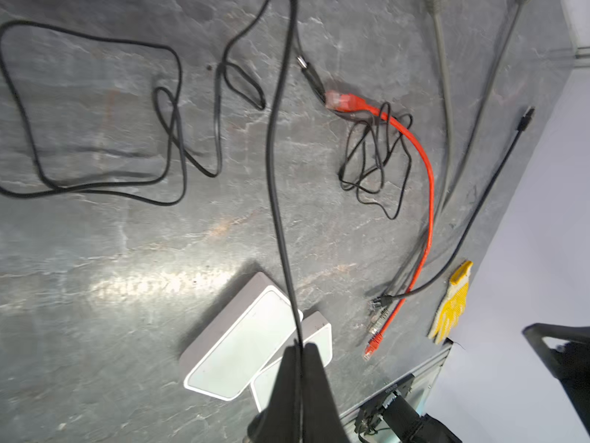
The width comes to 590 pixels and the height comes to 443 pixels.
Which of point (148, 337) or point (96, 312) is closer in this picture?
point (96, 312)

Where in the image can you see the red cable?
(430, 184)

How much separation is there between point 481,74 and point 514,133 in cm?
20.7

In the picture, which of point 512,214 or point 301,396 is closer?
point 301,396

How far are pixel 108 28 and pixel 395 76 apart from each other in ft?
0.751

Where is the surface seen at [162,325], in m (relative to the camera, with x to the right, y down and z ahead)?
(-0.105, 0.077, 0.199)

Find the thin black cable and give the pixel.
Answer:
(270, 154)

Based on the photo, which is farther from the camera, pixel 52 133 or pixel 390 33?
pixel 390 33

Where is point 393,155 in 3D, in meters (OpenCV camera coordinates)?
(0.112, -0.070, 0.282)

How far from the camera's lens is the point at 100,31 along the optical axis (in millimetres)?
123

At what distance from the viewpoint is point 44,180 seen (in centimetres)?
13.1

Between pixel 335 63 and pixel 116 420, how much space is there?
0.326 metres

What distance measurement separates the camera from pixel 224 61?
15.7 centimetres

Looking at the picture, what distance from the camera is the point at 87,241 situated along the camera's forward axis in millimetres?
151

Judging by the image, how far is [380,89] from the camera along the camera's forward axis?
0.237 meters

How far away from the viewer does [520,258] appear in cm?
62.3

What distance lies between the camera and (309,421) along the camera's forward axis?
2.42 inches

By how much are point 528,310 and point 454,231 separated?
37.5cm

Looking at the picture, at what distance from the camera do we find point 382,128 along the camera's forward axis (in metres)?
0.258
